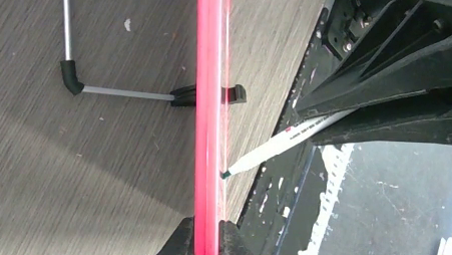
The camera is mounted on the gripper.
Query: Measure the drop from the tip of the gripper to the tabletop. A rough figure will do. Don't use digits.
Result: Two hundred nine millimetres
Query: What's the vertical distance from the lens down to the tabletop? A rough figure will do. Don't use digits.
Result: Three hundred twenty-eight millimetres
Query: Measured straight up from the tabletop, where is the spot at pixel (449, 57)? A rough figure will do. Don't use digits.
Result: Two hundred fifty-six millimetres
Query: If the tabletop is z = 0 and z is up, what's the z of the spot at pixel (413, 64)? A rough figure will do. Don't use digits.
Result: Two hundred forty millimetres
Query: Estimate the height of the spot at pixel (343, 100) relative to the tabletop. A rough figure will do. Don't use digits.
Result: Two hundred one millimetres
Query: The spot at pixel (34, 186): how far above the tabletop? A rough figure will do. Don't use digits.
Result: Zero millimetres
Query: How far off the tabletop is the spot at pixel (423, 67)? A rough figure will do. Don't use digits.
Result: Two hundred forty-four millimetres
